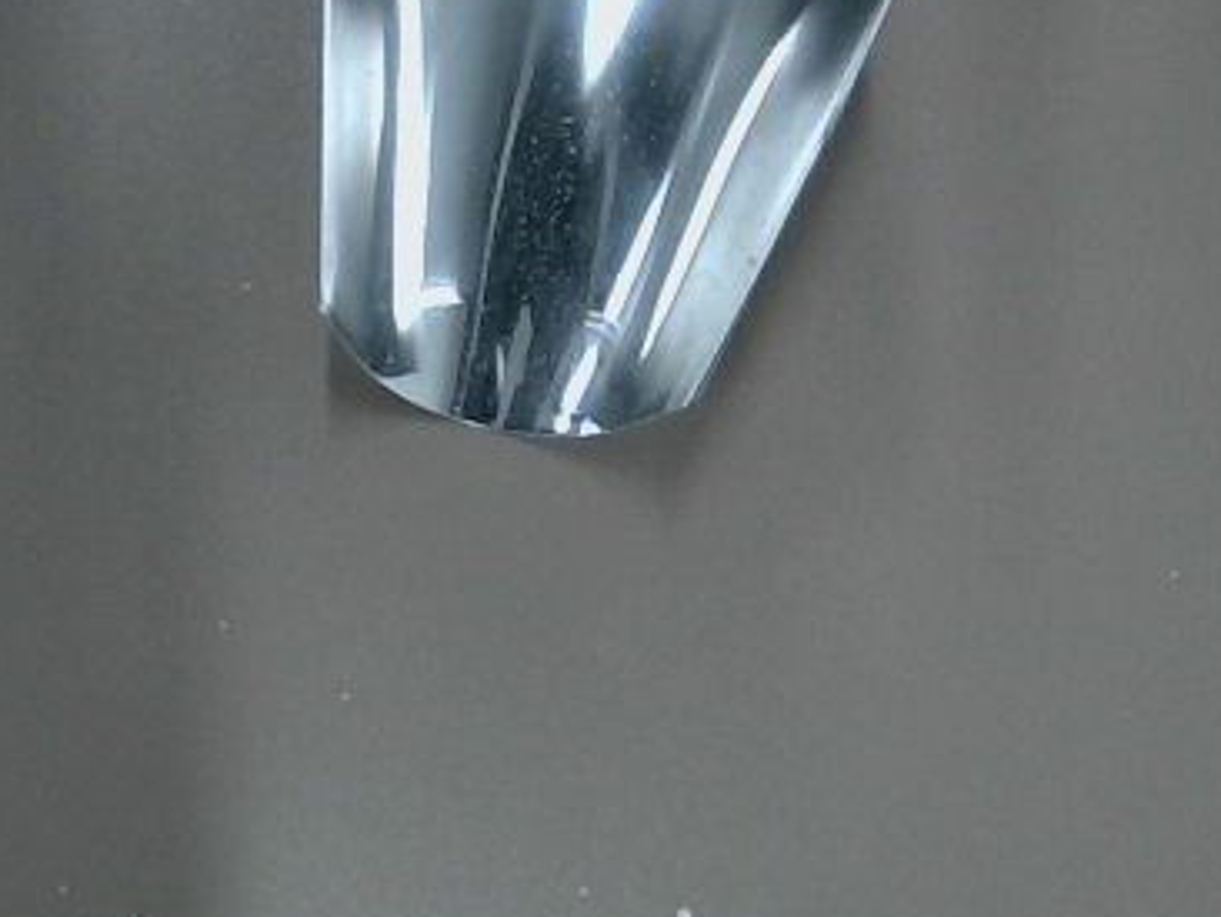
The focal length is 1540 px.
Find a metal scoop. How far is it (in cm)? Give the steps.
Pixel: (615, 51)
Edges: (321, 63), (865, 63)
Apparent span = 865 − 321 = 544 px
Real span ≈ 9.1 cm
Distance from the camera = focal length × real span / apparent span = 1540 × 9.1 / 544 = 25.8 cm
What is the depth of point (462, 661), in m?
0.287
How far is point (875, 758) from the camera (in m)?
0.287
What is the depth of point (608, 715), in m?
0.287
